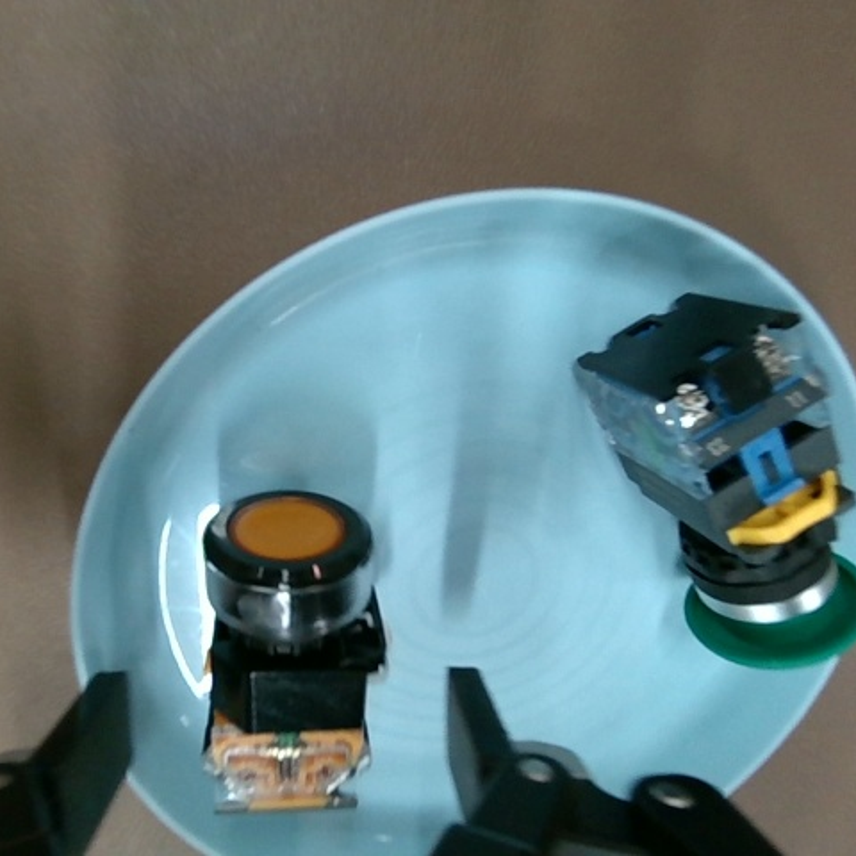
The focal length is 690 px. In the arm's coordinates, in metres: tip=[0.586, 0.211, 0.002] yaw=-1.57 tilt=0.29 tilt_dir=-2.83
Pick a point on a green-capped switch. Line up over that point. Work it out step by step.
Green-capped switch: at (730, 471)
Going straight down, the gripper lands at: (290, 697)
Error right in the image ≈ 0.087 m
Error up in the image ≈ 0.061 m
Image right, in the arm's axes = (cos(yaw), sin(yaw)) = (cos(-1.57), sin(-1.57)) = (0.001, -1.000)
Image up, in the arm's axes = (-sin(yaw), cos(yaw)) = (1.000, 0.001)
Move = error right * image right + error up * image up = 0.087 * (0.001, -1.000) + 0.061 * (1.000, 0.001) = (0.061, -0.087) m
Target = tip + move = (0.586, 0.211) + (0.061, -0.087) = (0.647, 0.124) m
Length of the move = sqrt(0.061^2 + (-0.087)^2) = 0.106 m
Lined up already (within 0.02 m)? 0.106 >= 0.02, so no
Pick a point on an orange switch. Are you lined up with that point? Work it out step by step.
Orange switch: at (288, 662)
Going straight down, the gripper lands at: (290, 697)
Error right in the image ≈ -0.001 m
Error up in the image ≈ 0.027 m
Image right, in the arm's axes = (cos(yaw), sin(yaw)) = (cos(-1.57), sin(-1.57)) = (0.001, -1.000)
Image up, in the arm's axes = (-sin(yaw), cos(yaw)) = (1.000, 0.001)
Move = error right * image right + error up * image up = -0.001 * (0.001, -1.000) + 0.027 * (1.000, 0.001) = (0.027, 0.001) m
Target = tip + move = (0.586, 0.211) + (0.027, 0.001) = (0.613, 0.212) m
Length of the move = sqrt(0.027^2 + 0.001^2) = 0.027 m
Lined up (within 0.02 m)? 0.027 >= 0.02, so no
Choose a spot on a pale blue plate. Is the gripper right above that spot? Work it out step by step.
Pale blue plate: at (471, 321)
Going straight down, the gripper lands at: (290, 697)
Error right in the image ≈ 0.042 m
Error up in the image ≈ 0.086 m
Image right, in the arm's axes = (cos(yaw), sin(yaw)) = (cos(-1.57), sin(-1.57)) = (0.001, -1.000)
Image up, in the arm's axes = (-sin(yaw), cos(yaw)) = (1.000, 0.001)
Move = error right * image right + error up * image up = 0.042 * (0.001, -1.000) + 0.086 * (1.000, 0.001) = (0.086, -0.042) m
Target = tip + move = (0.586, 0.211) + (0.086, -0.042) = (0.672, 0.169) m
Length of the move = sqrt(0.086^2 + (-0.042)^2) = 0.096 m
Lined up (within 0.02 m)? 0.096 >= 0.02, so no
